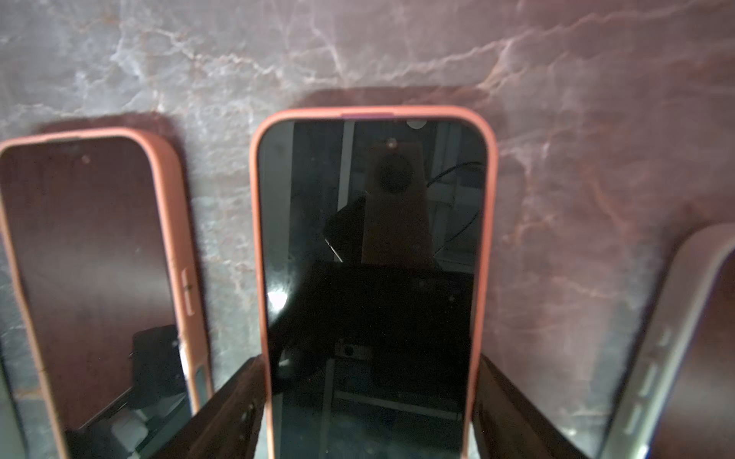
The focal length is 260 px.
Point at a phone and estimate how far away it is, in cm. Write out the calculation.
Position in the image: (366, 352)
Opposite edges: (258, 283), (486, 281)
Size in pixels = sqrt((486 - 258)**2 + (283 - 281)**2) = 228 px
Physical size ~ 7.8 cm
Depth = focal length * physical size / size in pixels = 260 * 7.8 / 228 = 8.9 cm
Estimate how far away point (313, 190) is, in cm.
8.7
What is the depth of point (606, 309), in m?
0.089
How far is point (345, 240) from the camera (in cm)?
8.8
